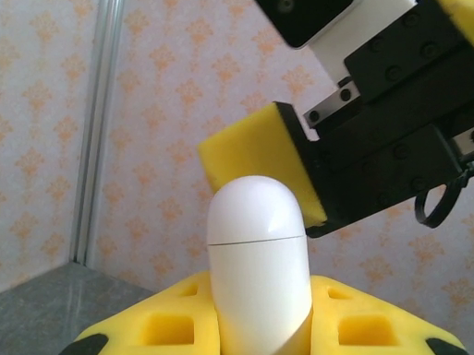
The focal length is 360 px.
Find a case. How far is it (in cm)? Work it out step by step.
Location: (258, 295)
Endpoints: (211, 283), (309, 274)
Apparent size = √((309 - 211)² + (283 - 274)²) = 98 px
True size ≈ 2.0 cm
Distance = focal length · true size / apparent size = 360 · 2.0 / 98 = 7.3 cm
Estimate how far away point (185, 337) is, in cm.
7.0
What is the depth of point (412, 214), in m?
0.626
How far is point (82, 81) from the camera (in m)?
0.734
